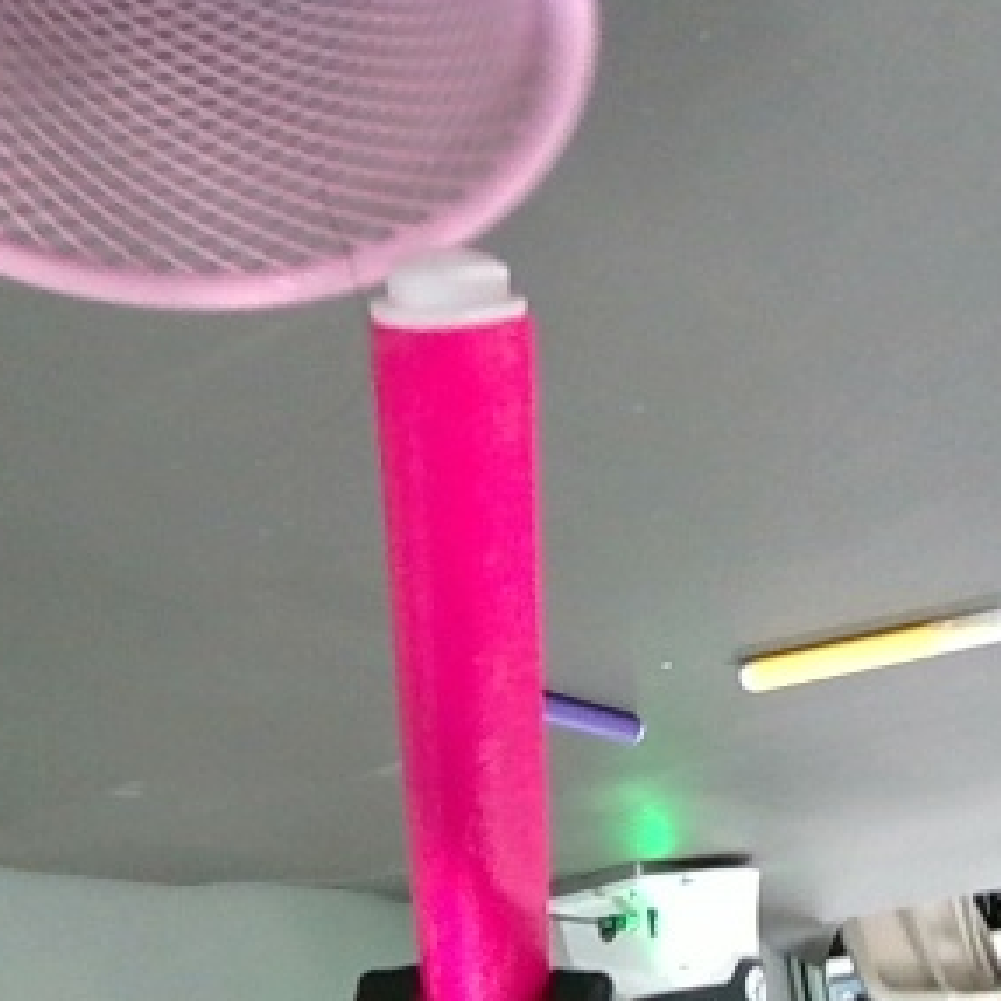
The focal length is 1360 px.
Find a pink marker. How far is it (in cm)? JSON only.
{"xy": [449, 334], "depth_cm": 12.0}
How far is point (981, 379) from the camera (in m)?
0.425
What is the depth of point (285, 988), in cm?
109.6
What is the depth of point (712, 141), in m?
0.305
